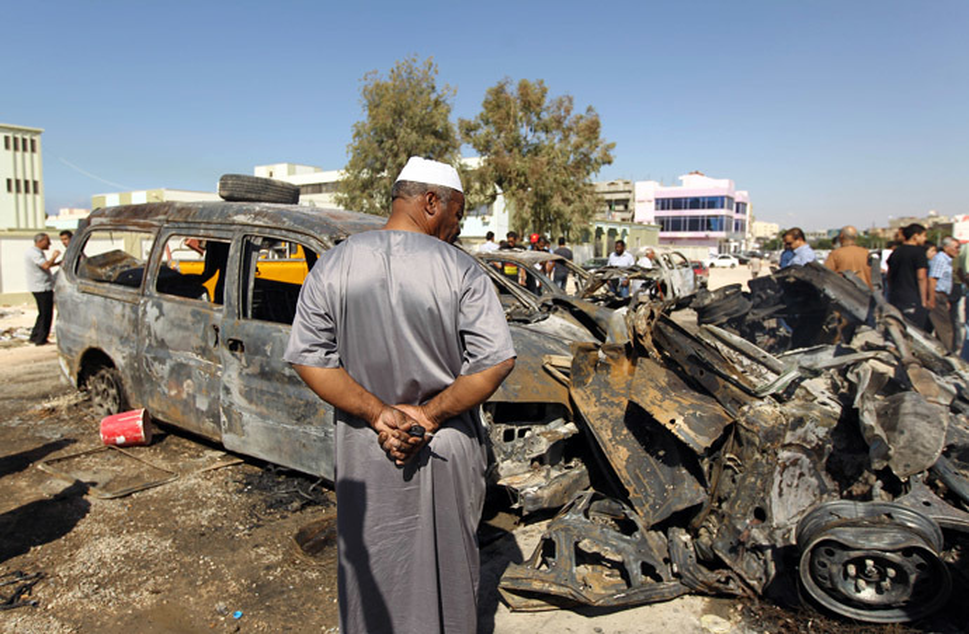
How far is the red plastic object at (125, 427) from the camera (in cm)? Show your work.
Edge pixels: (99, 427), (152, 427)
Actual span ~ 41.4 cm
Span in the image = 152 - 99 = 53 px
Focal length ~ 600 px
Distance from the camera = focal length * actual span / span in the image = 600 * 41.4 / 53 = 468.7 cm
